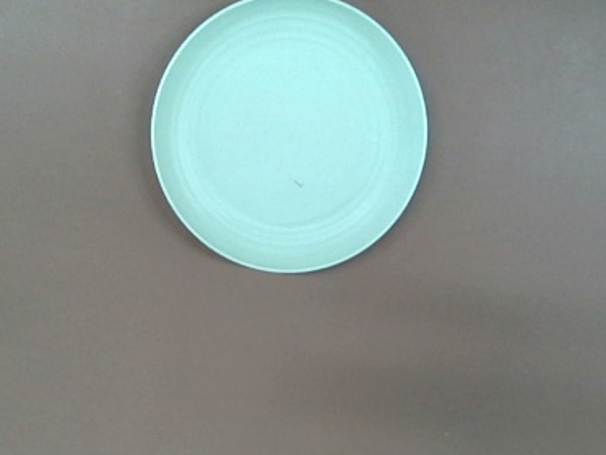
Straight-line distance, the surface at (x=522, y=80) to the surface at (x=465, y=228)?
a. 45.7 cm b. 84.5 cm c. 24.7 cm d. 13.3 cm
d. 13.3 cm
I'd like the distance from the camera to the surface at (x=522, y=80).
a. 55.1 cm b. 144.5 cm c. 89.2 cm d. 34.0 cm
a. 55.1 cm
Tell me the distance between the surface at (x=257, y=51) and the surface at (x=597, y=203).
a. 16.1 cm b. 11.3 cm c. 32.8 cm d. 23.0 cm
c. 32.8 cm
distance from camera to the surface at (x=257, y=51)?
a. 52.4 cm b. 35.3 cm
a. 52.4 cm
